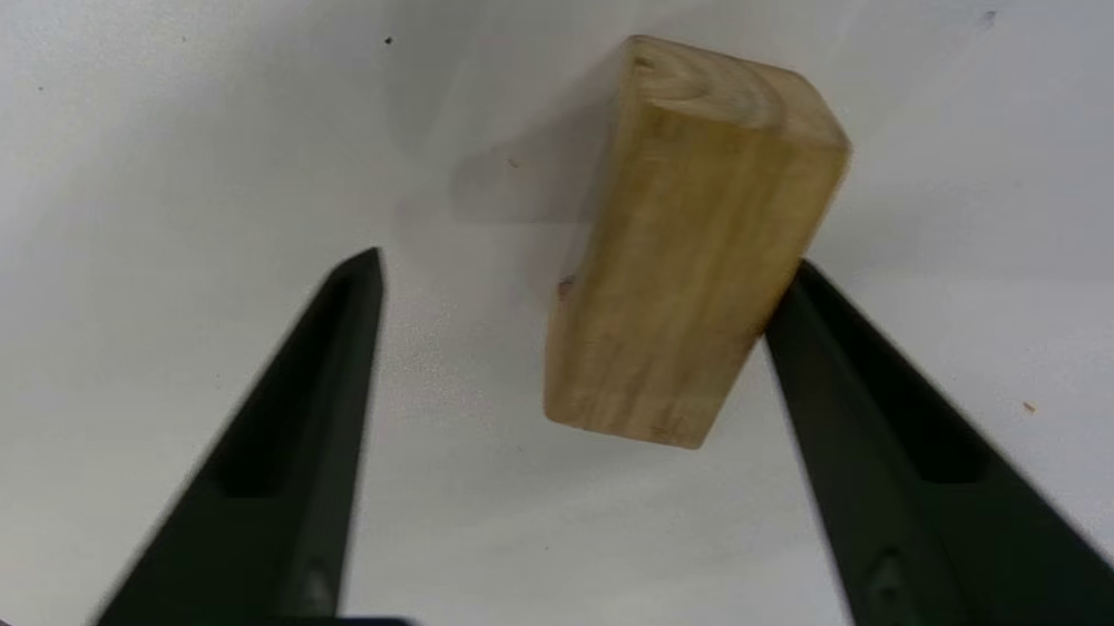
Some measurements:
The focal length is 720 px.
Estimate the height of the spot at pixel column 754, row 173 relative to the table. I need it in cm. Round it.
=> It's 3 centimetres up.
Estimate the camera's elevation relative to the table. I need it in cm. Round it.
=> It's 12 centimetres up.
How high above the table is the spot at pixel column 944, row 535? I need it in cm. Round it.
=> Its height is 7 centimetres.
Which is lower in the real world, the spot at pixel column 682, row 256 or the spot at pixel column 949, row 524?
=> The spot at pixel column 682, row 256 is lower.
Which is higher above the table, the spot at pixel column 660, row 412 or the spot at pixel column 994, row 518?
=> The spot at pixel column 994, row 518 is higher.
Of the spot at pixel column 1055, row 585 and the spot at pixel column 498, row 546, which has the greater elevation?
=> The spot at pixel column 1055, row 585 is higher.
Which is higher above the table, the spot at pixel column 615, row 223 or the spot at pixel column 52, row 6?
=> It's the spot at pixel column 615, row 223.
